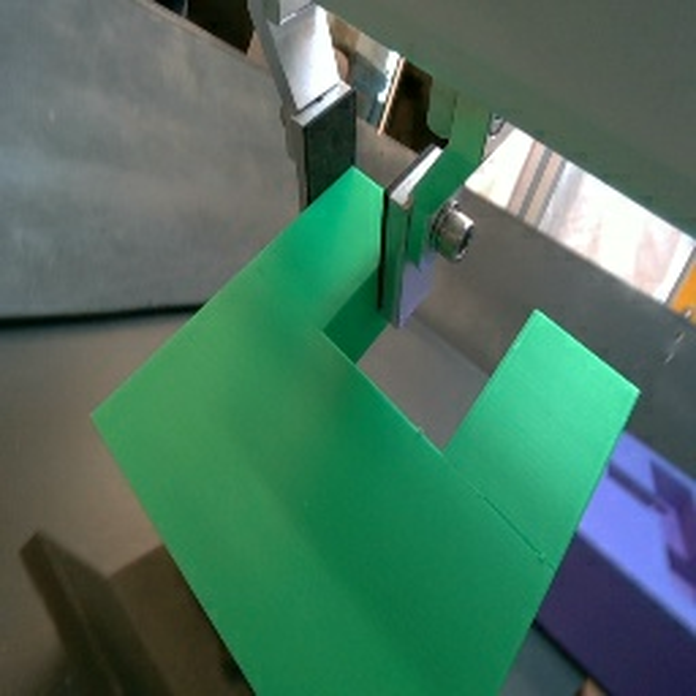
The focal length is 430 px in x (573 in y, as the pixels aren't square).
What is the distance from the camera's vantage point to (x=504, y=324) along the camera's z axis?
52.9 centimetres

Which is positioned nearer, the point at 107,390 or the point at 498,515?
the point at 498,515

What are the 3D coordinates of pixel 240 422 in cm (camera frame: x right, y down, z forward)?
(-2.5, 1.4, 10.5)

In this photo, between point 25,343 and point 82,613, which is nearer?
point 82,613

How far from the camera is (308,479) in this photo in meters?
0.10

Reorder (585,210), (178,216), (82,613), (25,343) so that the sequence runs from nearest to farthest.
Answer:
(82,613)
(25,343)
(178,216)
(585,210)

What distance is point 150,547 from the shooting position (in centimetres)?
18.2

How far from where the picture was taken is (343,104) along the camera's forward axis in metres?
0.13

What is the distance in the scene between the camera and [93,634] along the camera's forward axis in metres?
0.11

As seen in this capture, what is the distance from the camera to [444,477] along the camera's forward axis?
0.10 meters

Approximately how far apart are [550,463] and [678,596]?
0.19 m

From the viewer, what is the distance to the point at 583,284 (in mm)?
489

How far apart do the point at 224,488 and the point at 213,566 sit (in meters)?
0.01

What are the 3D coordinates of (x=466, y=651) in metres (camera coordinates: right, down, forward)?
(0.025, 0.045, 0.083)

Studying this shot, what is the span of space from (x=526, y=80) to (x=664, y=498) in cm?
42.3

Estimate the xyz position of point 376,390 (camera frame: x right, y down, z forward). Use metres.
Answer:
(0.009, 0.008, 0.107)

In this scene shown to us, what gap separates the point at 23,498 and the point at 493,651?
0.606ft

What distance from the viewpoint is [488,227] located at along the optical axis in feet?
1.77

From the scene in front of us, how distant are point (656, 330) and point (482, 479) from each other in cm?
48.1

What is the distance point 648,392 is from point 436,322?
24.4cm

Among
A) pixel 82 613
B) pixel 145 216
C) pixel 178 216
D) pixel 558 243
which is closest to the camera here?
pixel 82 613

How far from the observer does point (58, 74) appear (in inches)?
11.31

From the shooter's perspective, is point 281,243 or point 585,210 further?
point 585,210
